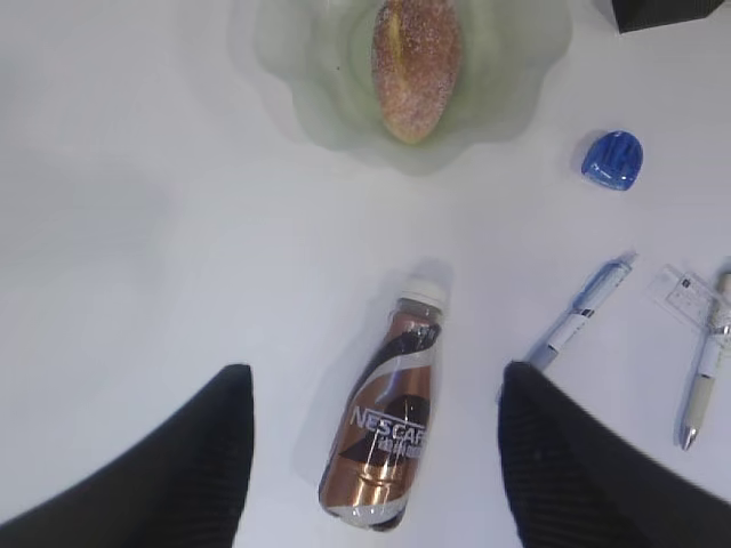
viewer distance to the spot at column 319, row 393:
41.2 centimetres.
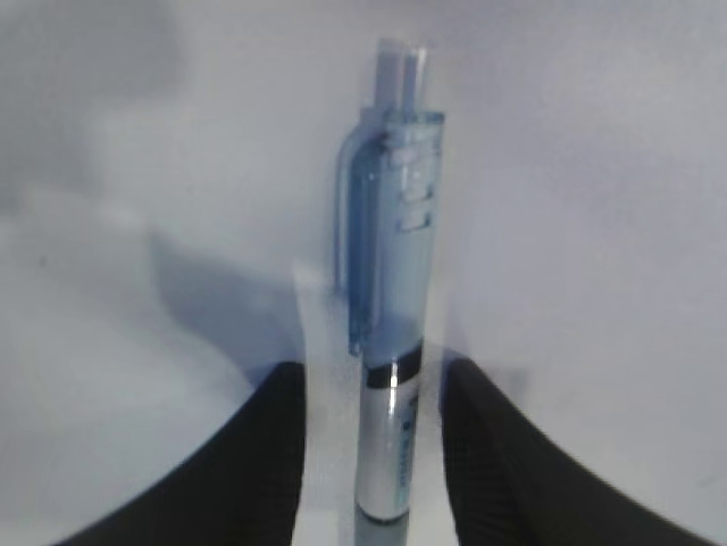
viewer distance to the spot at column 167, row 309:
10.9 centimetres.
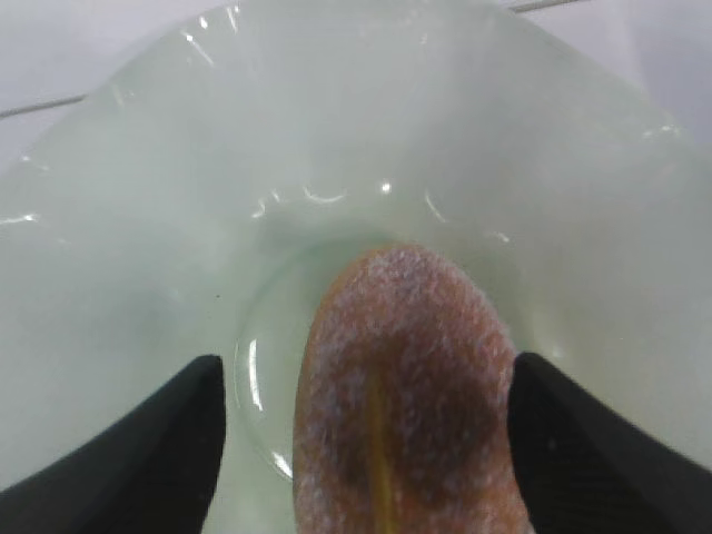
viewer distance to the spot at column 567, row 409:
9.3 centimetres.
